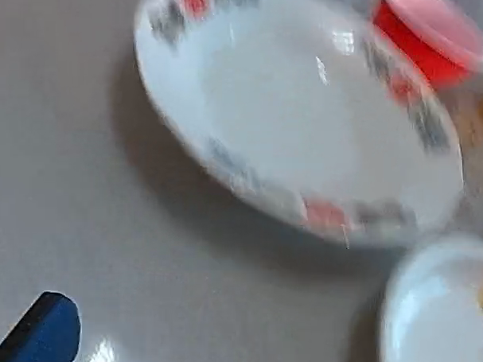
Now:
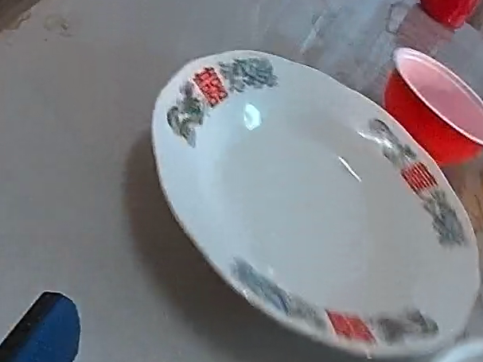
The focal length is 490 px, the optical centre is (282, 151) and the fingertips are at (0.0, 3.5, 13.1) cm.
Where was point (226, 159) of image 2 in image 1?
[208, 62]
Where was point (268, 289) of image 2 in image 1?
[239, 167]
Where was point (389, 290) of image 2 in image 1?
[370, 188]
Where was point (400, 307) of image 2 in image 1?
[378, 197]
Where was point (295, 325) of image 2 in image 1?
[269, 207]
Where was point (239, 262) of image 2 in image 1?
[214, 143]
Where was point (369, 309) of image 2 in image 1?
[345, 197]
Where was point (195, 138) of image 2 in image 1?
[177, 42]
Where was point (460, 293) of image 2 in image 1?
[441, 193]
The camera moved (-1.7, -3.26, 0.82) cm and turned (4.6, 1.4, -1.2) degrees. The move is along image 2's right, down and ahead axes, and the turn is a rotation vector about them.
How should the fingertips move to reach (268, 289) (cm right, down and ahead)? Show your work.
Match in image 1: (239, 167)
Lens distortion: small
Corrected for the turn = (239, 167) rotated by (-4.6, -1.4, 1.2) degrees = (226, 206)
Disparity in y = 206 − 289 = -83 px
Pixels from centre = 206 − 151 = 55 px
Depth = (focal length × move down − pixels from centre × move ahead) ÷ disparity = (490 × (-3.26) − 55 × 0.82) ÷ (-83) = (-1597.4 − 45.1) ÷ (-83) = -1642.5 ÷ (-83) = 19.8 cm
Right of the camera ≈ -0.6 cm
Down from the camera ≈ 5.8 cm
Offset = (right, down, depth) − fingertips = (-0.6, 5.8, 19.8) − (0.0, 3.5, 13.1) = (-0.6, 2.3, 6.7) cm
Between the fingers? no
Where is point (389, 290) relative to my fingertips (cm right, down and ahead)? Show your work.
Match in image 1: (370, 188)
Lens distortion: too large to triangulate
Depth ≈ 25.8 cm
Right of the camera ≈ 5.9 cm
Down from the camera ≈ 7.7 cm
Offset = (right, down, depth) − fingertips = (5.9, 7.7, 25.8) − (0.0, 3.5, 13.1) = (5.9, 4.2, 12.7) cm
Between the fingers? no
